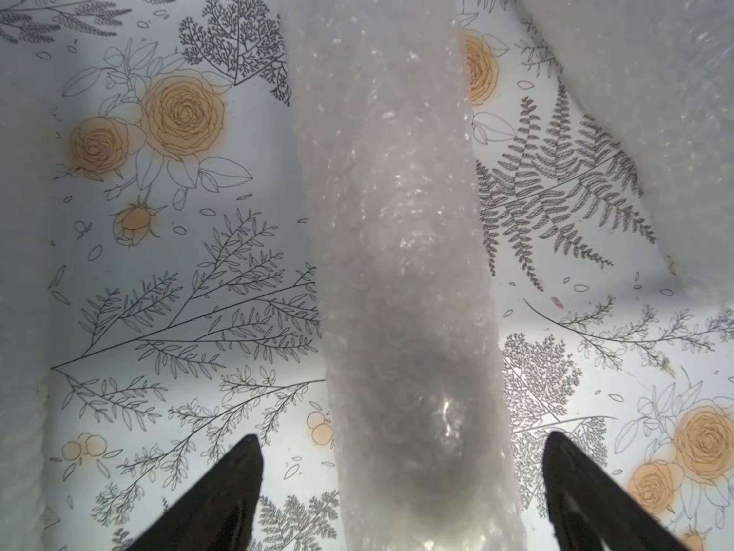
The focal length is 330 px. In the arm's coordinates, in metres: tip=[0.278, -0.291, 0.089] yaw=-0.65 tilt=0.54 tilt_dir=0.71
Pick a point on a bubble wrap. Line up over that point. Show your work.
Bubble wrap: pixel (713, 63)
Where the gripper would land: (380, 376)
Offset right in the image: about 0.118 m
Offset up in the image: about 0.119 m
Image right, in the arm's axes = (cos(yaw), sin(yaw)) = (cos(-0.65), sin(-0.65)) = (0.796, -0.605)
Image up, in the arm's axes = (-sin(yaw), cos(yaw)) = (0.605, 0.796)
Move = offset right * image right + offset up * image up = 0.118 * (0.796, -0.605) + 0.119 * (0.605, 0.796) = (0.166, 0.023) m
Goal = tip + move = (0.278, -0.291) + (0.166, 0.023) = (0.444, -0.268) m
Length of the move = sqrt(0.166^2 + 0.023^2) = 0.168 m
Lined up already (within 0.02 m)? 0.168 >= 0.02, so no
